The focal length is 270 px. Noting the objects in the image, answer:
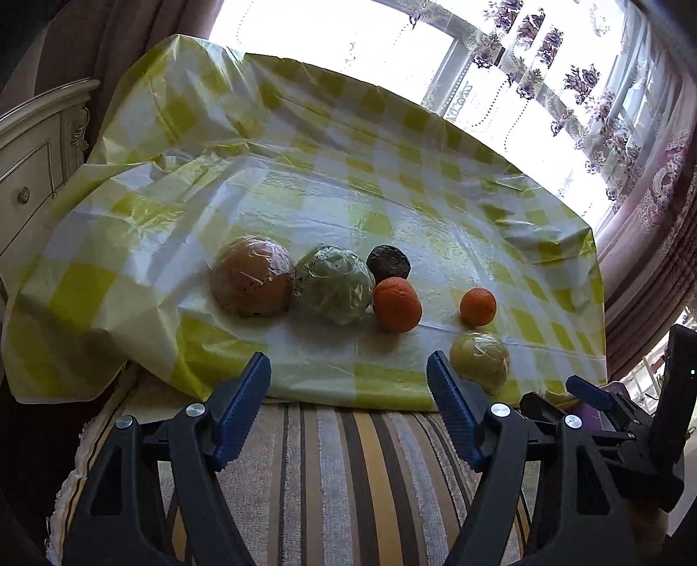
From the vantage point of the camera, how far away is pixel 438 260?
31.9 centimetres

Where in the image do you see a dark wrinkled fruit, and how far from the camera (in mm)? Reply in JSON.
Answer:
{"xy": [389, 264], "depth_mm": 229}

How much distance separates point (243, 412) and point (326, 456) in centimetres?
6.6

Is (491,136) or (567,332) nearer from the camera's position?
(567,332)

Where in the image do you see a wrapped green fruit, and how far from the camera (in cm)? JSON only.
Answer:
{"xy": [334, 283], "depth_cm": 16.8}

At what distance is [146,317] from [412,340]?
186mm

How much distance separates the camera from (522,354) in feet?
0.831

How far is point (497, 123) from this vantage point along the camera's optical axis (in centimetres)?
58.7

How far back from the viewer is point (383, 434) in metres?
0.142

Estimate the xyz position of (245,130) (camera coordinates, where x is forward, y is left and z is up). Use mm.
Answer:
(388, 186, 281)

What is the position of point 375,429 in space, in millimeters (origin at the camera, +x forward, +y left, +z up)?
(144, -15, -84)

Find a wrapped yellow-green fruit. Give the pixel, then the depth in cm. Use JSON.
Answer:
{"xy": [481, 360], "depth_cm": 18.9}

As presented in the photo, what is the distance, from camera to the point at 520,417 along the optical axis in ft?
0.205

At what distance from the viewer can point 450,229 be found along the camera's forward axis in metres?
0.415

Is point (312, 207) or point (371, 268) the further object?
point (312, 207)

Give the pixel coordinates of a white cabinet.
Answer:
[35,157]

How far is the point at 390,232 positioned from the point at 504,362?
20.1cm

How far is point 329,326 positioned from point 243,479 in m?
0.117

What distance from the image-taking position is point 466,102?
0.577m

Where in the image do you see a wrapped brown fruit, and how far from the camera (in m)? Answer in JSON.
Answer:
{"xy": [252, 282], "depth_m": 0.158}

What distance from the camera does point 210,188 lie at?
9.30 inches

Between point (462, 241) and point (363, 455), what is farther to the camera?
point (462, 241)
